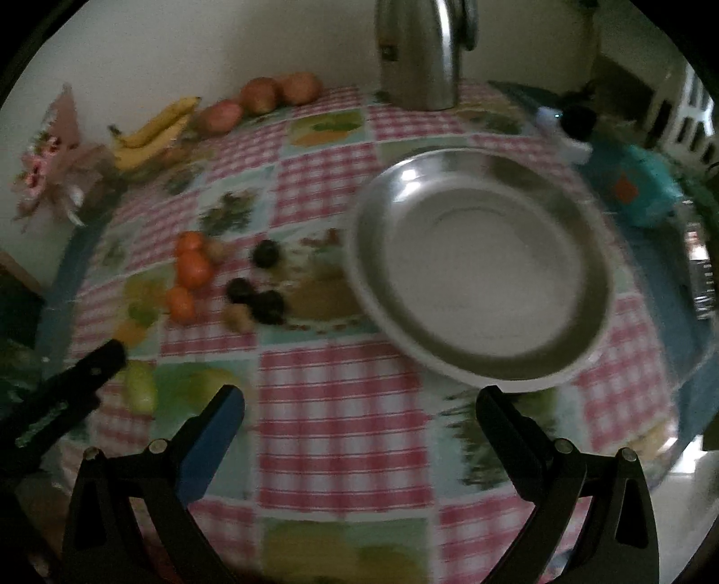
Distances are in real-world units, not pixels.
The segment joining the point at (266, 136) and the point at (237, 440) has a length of 40.8 centimeters.
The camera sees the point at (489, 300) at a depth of 19.9 centimeters.
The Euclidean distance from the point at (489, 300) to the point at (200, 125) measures 57.1 centimeters.
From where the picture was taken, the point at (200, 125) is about 38.4 centimeters away.
